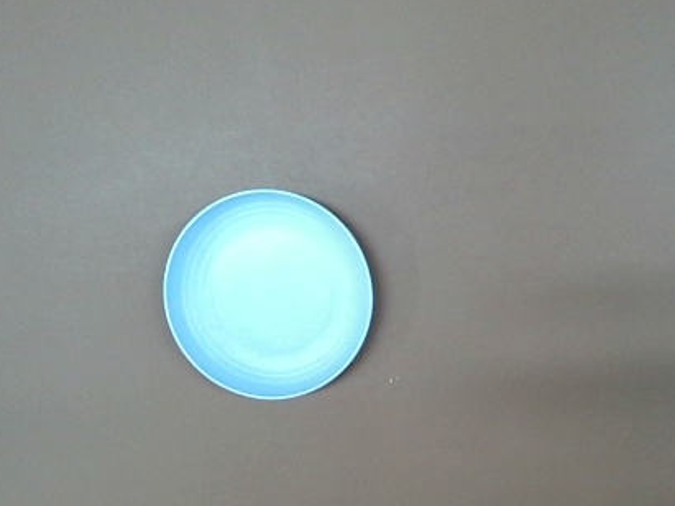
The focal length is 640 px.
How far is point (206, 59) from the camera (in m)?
0.59
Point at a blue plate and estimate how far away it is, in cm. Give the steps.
Location: (266, 283)
Edges: (268, 189), (268, 398)
Size in pixels = 398 - 189 = 209 px
Actual size ≈ 19.8 cm
Depth = focal length · actual size / size in pixels = 640 · 19.8 / 209 = 60.6 cm
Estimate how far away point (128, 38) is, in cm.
59.0
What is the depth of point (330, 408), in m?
0.64
